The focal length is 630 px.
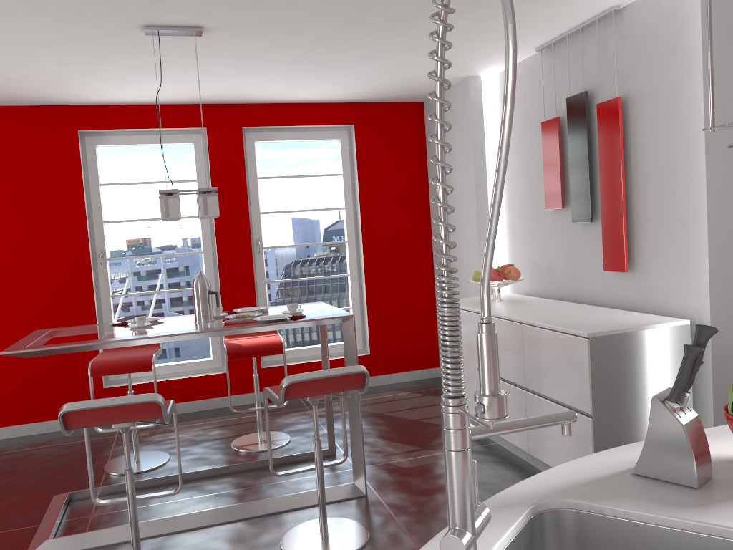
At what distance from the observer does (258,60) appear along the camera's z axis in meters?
4.16

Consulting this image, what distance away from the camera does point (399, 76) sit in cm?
488

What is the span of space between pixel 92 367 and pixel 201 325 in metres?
1.09

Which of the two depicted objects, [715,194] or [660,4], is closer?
[715,194]

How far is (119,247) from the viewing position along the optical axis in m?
5.33

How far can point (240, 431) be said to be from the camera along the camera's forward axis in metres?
4.79

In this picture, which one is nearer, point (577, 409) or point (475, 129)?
point (577, 409)

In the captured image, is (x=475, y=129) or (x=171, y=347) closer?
(x=475, y=129)

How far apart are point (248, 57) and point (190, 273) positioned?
6.98 ft

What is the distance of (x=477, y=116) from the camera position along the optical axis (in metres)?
5.04

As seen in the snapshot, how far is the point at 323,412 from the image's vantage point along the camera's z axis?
5.13m

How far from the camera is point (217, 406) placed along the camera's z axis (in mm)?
5485

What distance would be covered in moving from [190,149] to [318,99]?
1183mm

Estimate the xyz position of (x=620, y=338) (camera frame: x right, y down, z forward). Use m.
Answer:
(1.24, 0.31, 3.10)

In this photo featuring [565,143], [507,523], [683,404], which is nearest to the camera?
[507,523]

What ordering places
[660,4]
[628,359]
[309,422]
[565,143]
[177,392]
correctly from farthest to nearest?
[177,392] → [309,422] → [565,143] → [660,4] → [628,359]

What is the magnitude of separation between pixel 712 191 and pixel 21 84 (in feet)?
14.1

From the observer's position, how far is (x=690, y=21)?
315cm

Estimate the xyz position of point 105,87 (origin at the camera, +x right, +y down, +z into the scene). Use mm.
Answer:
(-1878, -1352, 4568)

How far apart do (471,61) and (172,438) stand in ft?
11.6

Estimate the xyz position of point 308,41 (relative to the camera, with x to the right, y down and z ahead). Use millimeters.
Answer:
(-348, -1407, 3833)

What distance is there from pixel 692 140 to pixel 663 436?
237 centimetres

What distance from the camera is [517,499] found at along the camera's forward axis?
129 cm
